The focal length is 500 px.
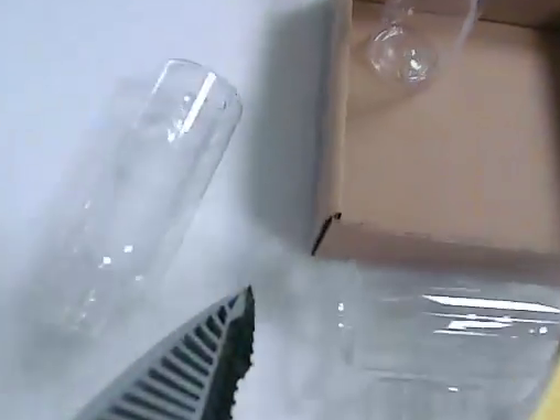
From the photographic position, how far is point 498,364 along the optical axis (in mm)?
214

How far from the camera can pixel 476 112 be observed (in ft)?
0.829

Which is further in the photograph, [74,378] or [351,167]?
[351,167]

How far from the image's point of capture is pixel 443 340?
0.706 feet

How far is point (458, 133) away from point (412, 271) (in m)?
0.076

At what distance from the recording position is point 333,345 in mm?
210

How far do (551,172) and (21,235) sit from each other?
0.247 m

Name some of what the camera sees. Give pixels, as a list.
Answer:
- clear plastic bottle (488,315)

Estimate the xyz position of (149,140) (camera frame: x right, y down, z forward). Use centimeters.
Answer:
(-6.1, -3.3, 23.5)

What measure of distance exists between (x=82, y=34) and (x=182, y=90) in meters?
0.059

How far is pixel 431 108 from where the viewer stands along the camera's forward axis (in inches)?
9.88

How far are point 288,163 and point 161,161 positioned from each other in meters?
0.059

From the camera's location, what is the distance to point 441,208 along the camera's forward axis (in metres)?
0.234

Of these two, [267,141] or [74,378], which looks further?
[267,141]

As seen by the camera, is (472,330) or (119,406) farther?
(472,330)

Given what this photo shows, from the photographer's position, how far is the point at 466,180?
240 millimetres

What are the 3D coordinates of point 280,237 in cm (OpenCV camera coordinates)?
(0.0, 1.2, 22.4)

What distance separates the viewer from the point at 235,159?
236mm
